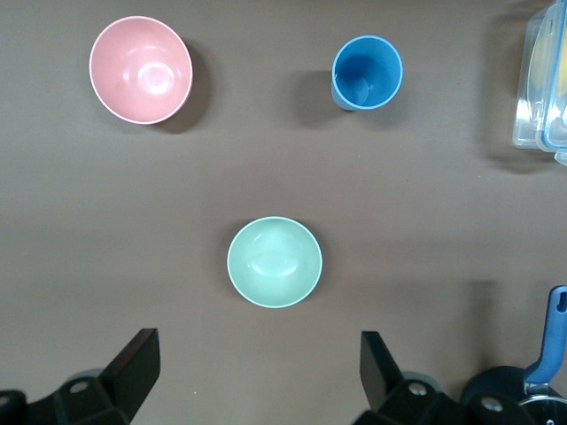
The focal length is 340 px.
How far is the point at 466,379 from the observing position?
575 mm

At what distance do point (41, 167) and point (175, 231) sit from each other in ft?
0.736

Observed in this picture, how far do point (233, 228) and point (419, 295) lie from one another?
0.317 meters

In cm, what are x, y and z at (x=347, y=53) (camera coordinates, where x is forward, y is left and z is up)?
(42.8, -7.8, 20.1)

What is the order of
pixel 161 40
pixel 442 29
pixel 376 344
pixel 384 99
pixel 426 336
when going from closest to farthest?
pixel 376 344
pixel 384 99
pixel 161 40
pixel 442 29
pixel 426 336

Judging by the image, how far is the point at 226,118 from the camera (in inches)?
20.00

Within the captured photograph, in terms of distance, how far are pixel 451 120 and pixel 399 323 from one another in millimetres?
329

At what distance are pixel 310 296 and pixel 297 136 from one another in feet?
0.827

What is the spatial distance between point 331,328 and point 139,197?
0.369 metres

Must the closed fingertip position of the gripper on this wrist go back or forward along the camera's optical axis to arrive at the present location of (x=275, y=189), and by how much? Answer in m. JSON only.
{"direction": "forward", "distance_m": 0.361}

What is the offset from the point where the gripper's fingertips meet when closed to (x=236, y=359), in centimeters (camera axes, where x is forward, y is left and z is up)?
(40.5, 7.2, -18.4)

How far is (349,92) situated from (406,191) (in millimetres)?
172

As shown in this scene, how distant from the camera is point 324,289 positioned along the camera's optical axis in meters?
0.551

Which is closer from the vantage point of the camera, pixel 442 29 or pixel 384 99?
pixel 384 99

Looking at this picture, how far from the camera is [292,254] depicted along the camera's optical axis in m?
0.538

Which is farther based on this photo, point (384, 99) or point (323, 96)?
point (323, 96)

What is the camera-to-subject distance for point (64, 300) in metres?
0.550

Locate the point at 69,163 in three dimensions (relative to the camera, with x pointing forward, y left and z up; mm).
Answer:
(517, 329, 77)

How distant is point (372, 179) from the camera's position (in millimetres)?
523

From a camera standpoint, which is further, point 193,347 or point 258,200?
point 193,347

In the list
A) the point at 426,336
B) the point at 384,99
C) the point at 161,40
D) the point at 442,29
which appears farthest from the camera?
the point at 426,336

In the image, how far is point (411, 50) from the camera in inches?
19.48

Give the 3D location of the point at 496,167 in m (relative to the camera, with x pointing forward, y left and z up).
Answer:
(0.521, -0.323, 0.071)

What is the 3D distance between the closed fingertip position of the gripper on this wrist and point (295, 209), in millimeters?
374

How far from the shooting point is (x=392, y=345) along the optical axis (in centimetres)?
56.5

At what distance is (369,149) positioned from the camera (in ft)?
1.694

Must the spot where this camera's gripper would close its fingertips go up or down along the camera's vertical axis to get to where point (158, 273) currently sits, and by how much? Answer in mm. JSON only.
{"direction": "down", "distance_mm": 35}
